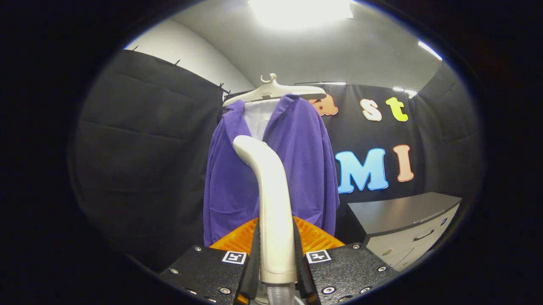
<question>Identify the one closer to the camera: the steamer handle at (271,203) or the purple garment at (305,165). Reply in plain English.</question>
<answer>The steamer handle is closest.</answer>
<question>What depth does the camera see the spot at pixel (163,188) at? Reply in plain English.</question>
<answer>Estimated at 0.627 metres.</answer>
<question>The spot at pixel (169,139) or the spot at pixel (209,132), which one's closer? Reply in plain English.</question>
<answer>The spot at pixel (169,139) is in front.</answer>
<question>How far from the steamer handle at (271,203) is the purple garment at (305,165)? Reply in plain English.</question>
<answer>It's about 0.233 metres.</answer>
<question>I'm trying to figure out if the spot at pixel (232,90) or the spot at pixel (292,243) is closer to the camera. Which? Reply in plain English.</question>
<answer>It's the spot at pixel (292,243).</answer>
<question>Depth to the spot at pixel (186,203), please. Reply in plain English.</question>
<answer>Its depth is about 0.743 metres.</answer>
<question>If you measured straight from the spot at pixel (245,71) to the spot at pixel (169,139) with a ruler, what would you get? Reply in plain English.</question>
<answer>Looks like 2.624 metres.</answer>
